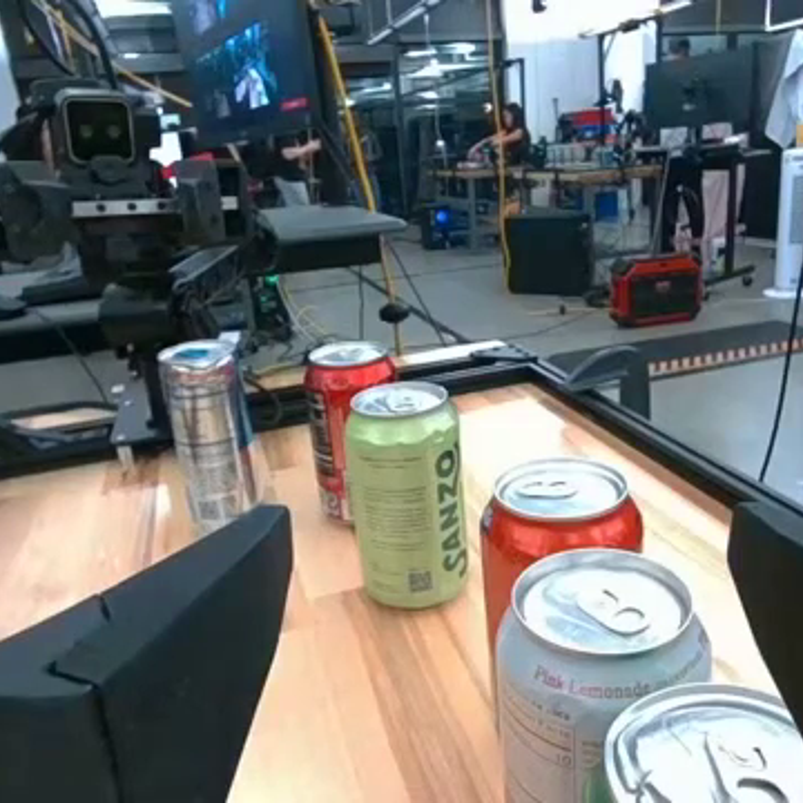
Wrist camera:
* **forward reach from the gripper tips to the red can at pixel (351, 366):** 365 mm
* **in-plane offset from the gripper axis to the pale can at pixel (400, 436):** 38 mm to the left, then 94 mm down
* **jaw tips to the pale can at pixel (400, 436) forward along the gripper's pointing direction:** 257 mm
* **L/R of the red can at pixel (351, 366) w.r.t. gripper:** Left
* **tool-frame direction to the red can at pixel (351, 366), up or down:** Down
